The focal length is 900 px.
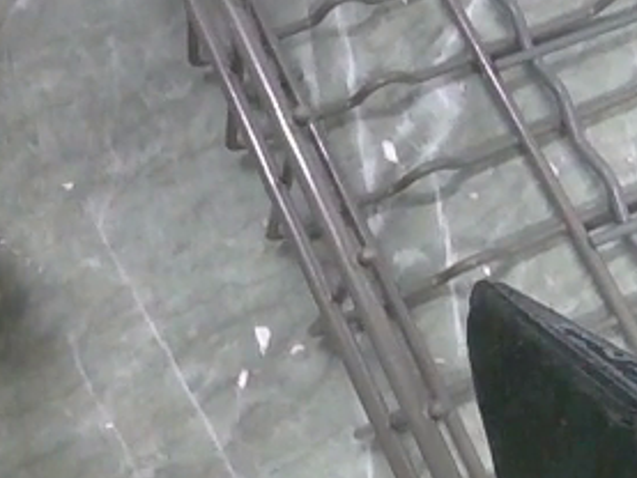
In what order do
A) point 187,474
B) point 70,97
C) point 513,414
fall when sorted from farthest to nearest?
point 70,97
point 187,474
point 513,414

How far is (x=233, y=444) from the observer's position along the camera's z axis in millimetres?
247

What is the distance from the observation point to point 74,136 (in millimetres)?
262

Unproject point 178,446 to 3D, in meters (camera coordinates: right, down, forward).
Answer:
(-0.038, 0.056, 0.245)

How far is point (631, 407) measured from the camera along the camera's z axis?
9.7 cm

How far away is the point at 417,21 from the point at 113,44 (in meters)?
0.095

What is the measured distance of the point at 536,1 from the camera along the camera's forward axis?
29.0cm

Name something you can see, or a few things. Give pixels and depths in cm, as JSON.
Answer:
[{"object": "rack", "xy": [596, 47], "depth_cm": 28.8}]

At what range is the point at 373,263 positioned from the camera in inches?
10.32

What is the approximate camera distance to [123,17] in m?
0.273

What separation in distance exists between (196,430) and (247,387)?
18 millimetres

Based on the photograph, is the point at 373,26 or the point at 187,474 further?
the point at 373,26

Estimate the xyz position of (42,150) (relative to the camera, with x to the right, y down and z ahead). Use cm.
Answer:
(-8.2, -2.6, 26.0)

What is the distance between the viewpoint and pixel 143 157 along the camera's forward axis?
0.263 meters

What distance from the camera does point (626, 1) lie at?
11.56 inches

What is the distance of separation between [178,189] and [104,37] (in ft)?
0.179

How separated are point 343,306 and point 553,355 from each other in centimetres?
14.4

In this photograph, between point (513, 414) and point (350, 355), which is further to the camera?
point (350, 355)
